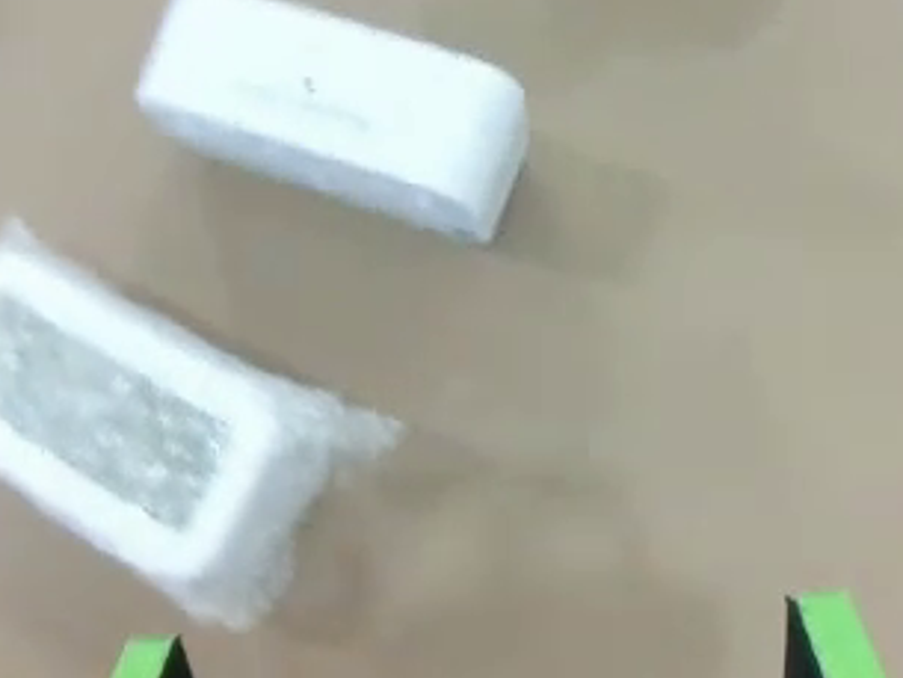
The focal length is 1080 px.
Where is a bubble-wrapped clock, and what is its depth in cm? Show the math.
Position in the image: (128, 421)
Endpoints: (81, 533), (188, 329)
Size in the image = √((188 − 81)² + (533 − 329)²) = 230 px
Real size ≈ 8.1 cm
Depth = focal length × real size / size in the image = 1080 × 8.1 / 230 = 38.0 cm
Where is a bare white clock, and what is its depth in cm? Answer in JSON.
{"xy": [336, 108], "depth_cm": 35.3}
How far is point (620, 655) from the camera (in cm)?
38.6
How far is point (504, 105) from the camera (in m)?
0.355
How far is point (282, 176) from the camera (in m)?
0.415
